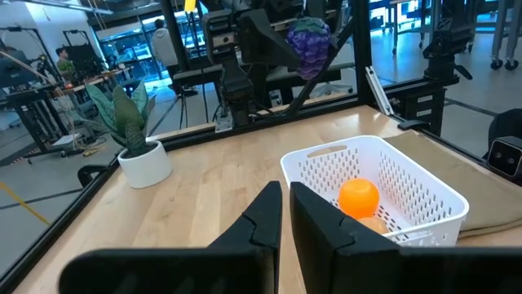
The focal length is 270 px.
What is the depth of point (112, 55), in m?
4.227
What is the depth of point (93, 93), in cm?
56.8
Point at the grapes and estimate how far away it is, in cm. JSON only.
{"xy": [308, 47], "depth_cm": 26.4}
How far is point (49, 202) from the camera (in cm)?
254.0
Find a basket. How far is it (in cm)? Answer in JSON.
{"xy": [424, 200], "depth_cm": 28.8}
